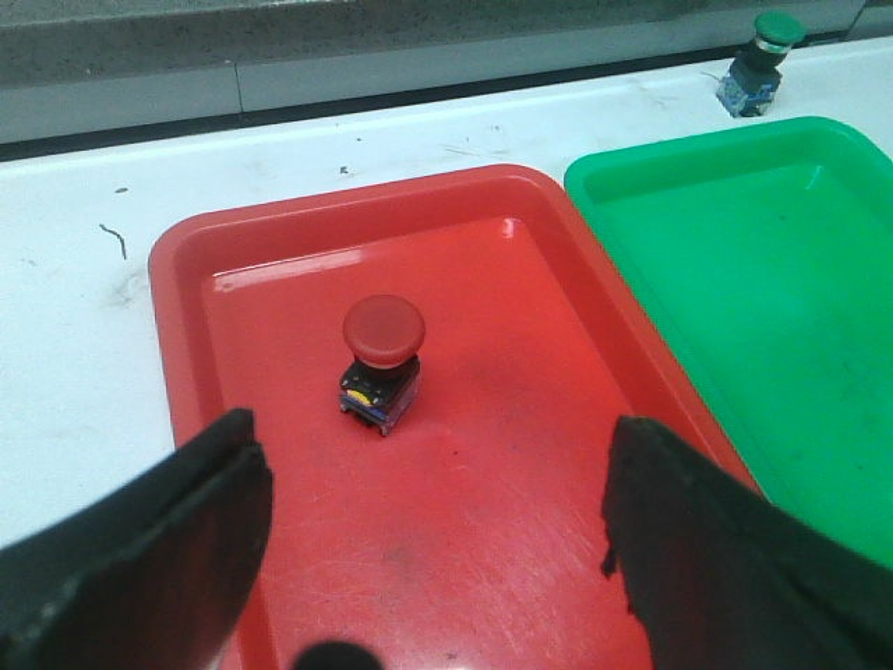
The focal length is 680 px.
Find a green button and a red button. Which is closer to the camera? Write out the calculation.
Green button: at (776, 27), depth ≈ 53.6 cm
Red button: at (383, 327), depth ≈ 31.8 cm
Depths: 31.8 < 53.6
Closer to the camera: red button
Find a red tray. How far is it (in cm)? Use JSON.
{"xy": [438, 545], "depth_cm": 33.2}
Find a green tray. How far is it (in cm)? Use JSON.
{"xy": [748, 236], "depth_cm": 49.1}
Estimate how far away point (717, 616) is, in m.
0.081
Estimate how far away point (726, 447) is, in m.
0.349
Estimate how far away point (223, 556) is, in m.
0.091
